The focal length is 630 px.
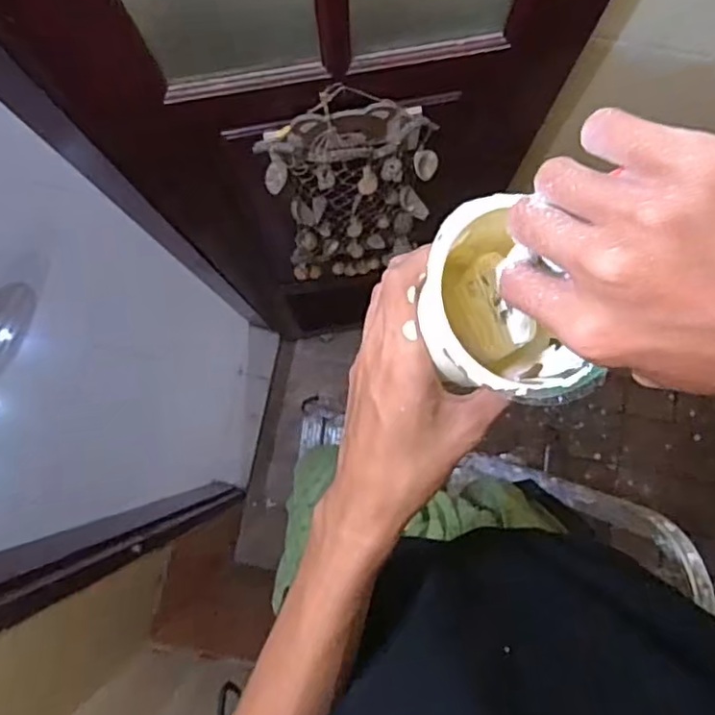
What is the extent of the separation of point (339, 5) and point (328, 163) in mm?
321

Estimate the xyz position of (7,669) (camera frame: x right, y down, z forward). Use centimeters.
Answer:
(-54.8, 48.4, 107.5)

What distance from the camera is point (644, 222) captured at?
18.5cm

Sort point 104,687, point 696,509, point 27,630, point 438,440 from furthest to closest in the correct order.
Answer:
point 696,509, point 104,687, point 27,630, point 438,440

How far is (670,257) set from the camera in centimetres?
18.2

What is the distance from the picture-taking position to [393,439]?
1.084 ft

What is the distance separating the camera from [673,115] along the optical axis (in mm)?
1142

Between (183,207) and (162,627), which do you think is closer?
(183,207)

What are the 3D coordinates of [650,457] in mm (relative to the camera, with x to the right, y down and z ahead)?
(1100, 371, 2384)

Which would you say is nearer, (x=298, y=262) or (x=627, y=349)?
(x=627, y=349)

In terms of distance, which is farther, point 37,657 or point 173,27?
point 37,657

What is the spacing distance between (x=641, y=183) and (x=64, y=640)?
4.253ft

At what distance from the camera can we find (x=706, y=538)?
7.937ft

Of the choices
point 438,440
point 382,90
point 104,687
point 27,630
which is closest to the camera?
point 438,440

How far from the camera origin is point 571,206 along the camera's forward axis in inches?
8.26

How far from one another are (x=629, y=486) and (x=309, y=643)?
7.625 feet

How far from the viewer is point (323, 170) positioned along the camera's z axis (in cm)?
93.2

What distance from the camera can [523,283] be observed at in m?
0.230

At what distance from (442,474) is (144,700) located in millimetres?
1279

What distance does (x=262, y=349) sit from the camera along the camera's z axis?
2.312 metres

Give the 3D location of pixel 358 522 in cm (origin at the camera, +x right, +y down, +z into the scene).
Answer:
(0.1, 8.5, 34.3)

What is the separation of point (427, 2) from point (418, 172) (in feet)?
0.805

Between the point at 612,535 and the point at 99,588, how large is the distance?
972 millimetres
